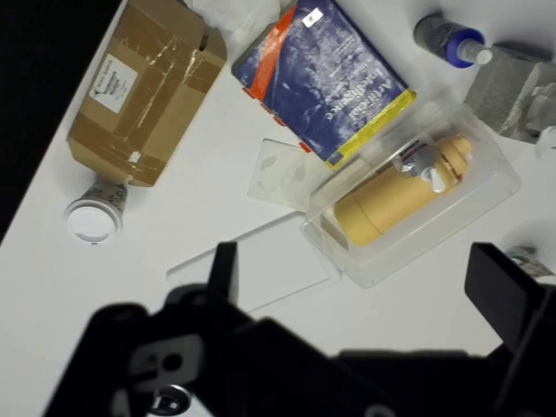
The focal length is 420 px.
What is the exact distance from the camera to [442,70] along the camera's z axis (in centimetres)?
69.1

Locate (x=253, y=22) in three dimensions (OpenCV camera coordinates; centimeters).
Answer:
(-3.7, -27.5, 62.9)

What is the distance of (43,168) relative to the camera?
0.751 meters

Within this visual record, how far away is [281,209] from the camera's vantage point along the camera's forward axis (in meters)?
0.802

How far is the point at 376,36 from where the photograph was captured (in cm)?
65.8

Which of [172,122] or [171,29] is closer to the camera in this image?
[171,29]

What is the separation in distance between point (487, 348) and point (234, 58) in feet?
2.906

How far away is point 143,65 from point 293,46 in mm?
222

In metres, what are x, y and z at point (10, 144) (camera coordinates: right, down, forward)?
(-0.934, -0.223, 1.468)

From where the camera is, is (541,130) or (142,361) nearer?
(142,361)

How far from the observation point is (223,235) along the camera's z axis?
828 millimetres

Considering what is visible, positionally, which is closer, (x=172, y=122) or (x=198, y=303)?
(x=198, y=303)

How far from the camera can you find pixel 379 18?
2.116 ft

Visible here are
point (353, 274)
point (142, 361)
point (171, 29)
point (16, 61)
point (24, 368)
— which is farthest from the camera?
point (16, 61)

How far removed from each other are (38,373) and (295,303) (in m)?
0.647

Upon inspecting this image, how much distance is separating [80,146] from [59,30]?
2.724 feet

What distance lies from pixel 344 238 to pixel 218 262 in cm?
66.8

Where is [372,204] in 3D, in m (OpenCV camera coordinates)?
(0.156, -0.006, 0.704)

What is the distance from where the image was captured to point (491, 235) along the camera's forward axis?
0.861m

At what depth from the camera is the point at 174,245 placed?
0.835 metres

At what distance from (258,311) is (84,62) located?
0.998 metres

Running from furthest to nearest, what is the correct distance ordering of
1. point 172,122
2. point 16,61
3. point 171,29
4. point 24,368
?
point 16,61
point 24,368
point 172,122
point 171,29

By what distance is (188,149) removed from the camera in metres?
0.735
